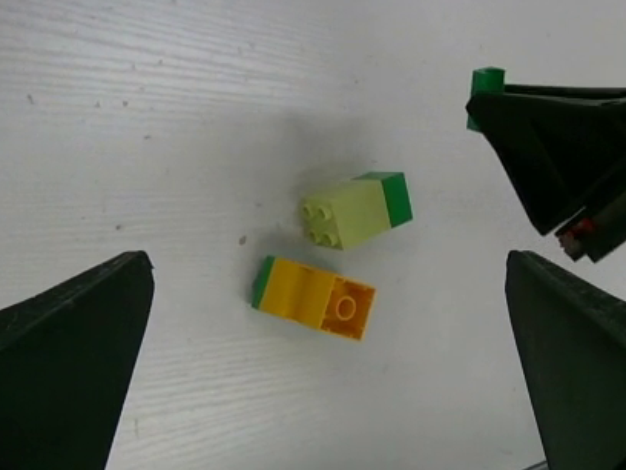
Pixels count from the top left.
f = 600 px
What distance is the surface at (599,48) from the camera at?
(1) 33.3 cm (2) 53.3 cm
2
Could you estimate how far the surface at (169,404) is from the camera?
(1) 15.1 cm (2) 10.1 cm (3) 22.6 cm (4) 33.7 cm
4
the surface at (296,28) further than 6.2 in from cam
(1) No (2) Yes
2
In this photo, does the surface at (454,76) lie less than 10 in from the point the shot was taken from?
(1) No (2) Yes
1
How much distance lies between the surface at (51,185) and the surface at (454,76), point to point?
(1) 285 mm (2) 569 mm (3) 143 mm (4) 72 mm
1
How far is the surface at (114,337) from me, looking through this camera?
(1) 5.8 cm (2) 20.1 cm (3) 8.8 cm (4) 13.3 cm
4
